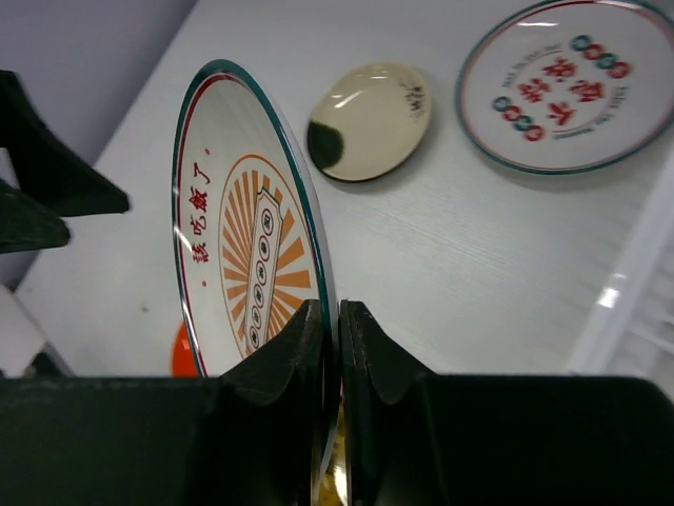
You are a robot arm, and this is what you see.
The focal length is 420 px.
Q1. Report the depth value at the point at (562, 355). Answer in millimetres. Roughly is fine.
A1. 347 millimetres

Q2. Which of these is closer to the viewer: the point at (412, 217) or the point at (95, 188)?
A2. the point at (95, 188)

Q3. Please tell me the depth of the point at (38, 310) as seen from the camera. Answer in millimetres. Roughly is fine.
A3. 657 millimetres

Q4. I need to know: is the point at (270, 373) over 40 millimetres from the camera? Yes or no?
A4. yes

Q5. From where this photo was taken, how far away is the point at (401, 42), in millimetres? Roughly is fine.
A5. 510 millimetres

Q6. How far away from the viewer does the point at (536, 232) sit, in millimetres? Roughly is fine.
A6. 383 millimetres

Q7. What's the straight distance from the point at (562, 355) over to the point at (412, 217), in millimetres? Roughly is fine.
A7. 188 millimetres

